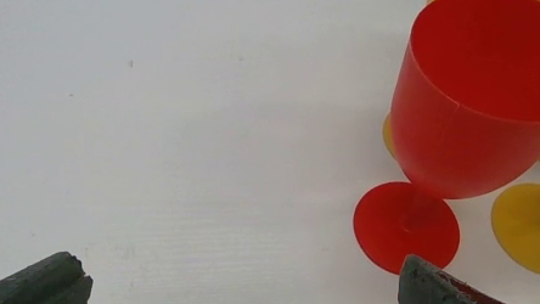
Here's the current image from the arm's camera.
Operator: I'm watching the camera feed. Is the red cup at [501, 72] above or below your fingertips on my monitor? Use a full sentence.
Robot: In the 2D image, the red cup at [501, 72] is above the fingertips.
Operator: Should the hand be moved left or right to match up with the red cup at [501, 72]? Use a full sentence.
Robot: Relative to my fingers, the red cup at [501, 72] is on my right.
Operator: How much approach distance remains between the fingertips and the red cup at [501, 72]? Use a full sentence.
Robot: The forward offset of the red cup at [501, 72] from the gripper's fingertips along the approach axis is 0.142m.
